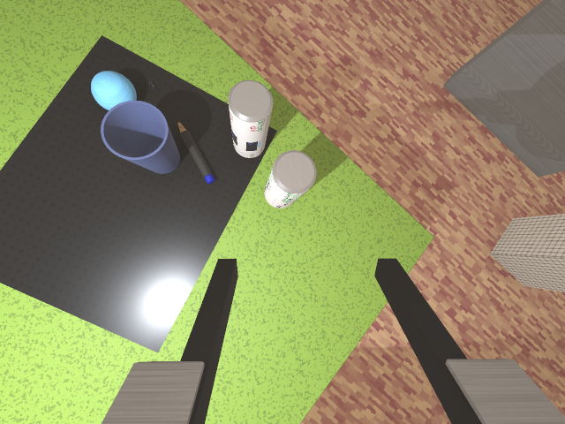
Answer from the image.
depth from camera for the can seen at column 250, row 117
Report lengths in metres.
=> 0.283 metres
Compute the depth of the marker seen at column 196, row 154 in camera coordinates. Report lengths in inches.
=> 15.3 inches
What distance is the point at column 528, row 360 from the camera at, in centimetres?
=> 118.3 centimetres
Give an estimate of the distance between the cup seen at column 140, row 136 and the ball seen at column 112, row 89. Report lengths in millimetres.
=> 70 millimetres
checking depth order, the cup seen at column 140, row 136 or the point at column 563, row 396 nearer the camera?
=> the cup seen at column 140, row 136
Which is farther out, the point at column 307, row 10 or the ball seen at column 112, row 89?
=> the point at column 307, row 10
